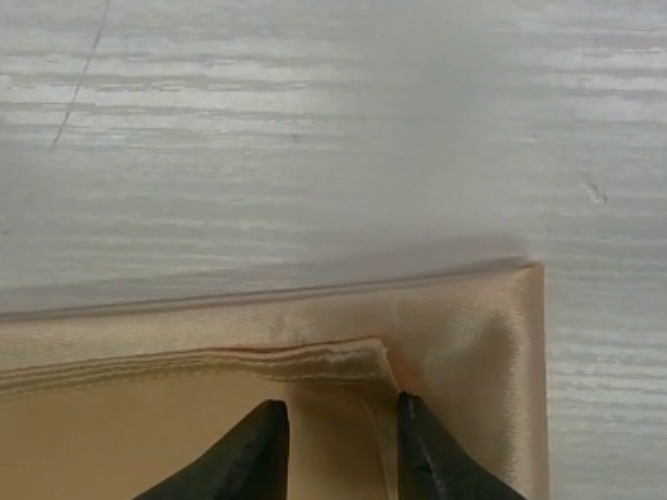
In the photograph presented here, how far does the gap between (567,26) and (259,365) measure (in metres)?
0.093

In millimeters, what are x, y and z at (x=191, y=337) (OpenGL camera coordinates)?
(-31, -20, -160)

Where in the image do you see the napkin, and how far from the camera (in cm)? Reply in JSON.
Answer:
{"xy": [145, 336], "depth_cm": 16.1}

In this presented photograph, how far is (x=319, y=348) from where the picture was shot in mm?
153

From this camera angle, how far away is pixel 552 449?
0.514 feet

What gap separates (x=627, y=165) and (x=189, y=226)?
91 millimetres

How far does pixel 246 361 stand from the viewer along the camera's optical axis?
15.8 centimetres

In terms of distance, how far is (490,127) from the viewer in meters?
0.146

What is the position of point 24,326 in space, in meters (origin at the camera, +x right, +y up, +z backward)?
(-0.069, -0.017, -0.163)

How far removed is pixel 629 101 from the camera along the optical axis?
142mm

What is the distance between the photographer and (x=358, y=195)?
0.495 ft

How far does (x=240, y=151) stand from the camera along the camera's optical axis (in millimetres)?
152

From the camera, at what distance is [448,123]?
146mm

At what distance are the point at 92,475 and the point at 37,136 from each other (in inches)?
3.05

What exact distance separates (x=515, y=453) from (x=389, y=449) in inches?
1.10
